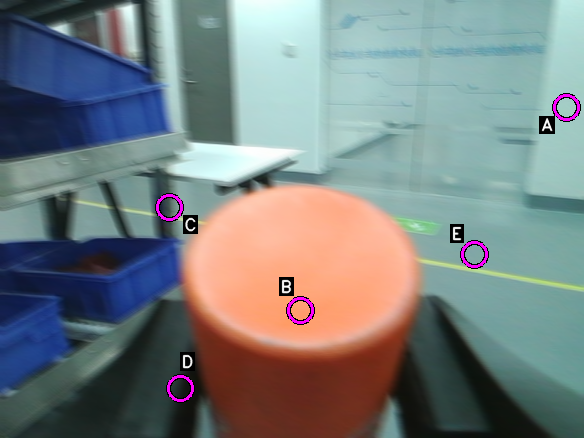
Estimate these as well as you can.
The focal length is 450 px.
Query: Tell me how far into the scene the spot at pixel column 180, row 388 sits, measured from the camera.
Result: Roughly 8 centimetres.
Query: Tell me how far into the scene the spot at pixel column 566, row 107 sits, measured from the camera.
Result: That's 343 centimetres.
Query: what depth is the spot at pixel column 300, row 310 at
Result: 7 centimetres from the camera.
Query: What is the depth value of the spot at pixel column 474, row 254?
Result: 281 centimetres, roughly.
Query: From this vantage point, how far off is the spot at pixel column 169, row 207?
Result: Close to 180 centimetres.
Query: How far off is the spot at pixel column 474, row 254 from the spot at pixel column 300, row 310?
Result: Straight line: 298 centimetres.
